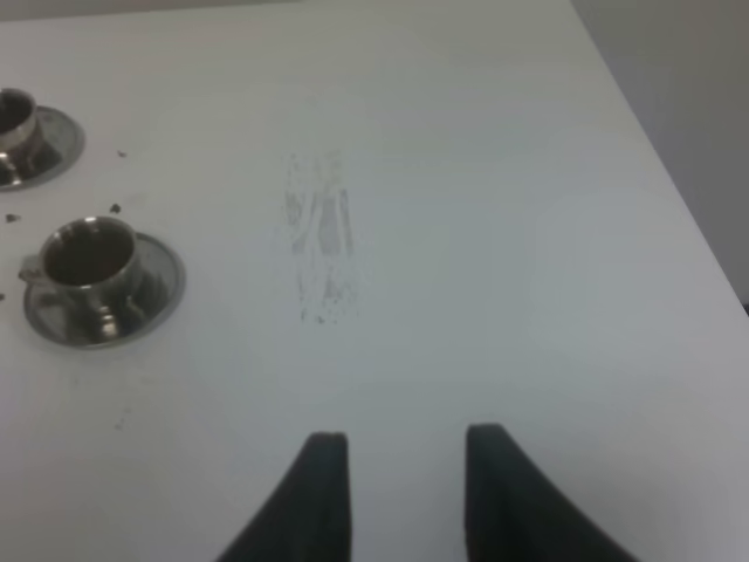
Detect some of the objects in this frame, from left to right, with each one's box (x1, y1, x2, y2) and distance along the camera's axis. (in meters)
- metal saucer: [0, 107, 84, 191]; 0.549 m
- metal cup: [20, 217, 144, 317]; 0.447 m
- metal saucer: [23, 233, 185, 349]; 0.457 m

